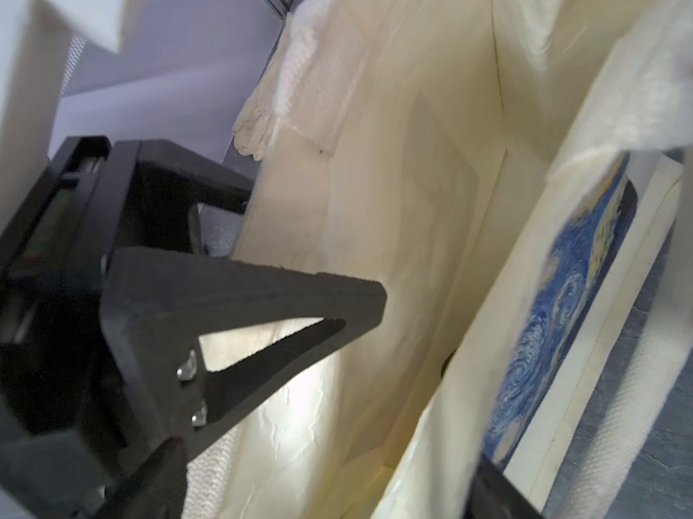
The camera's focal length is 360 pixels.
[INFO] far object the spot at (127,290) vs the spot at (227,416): the spot at (227,416)
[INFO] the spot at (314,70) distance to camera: 12 cm
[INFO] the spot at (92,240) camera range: 8 cm
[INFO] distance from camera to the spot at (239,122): 63 cm
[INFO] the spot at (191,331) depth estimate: 8 cm
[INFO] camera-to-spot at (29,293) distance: 7 cm
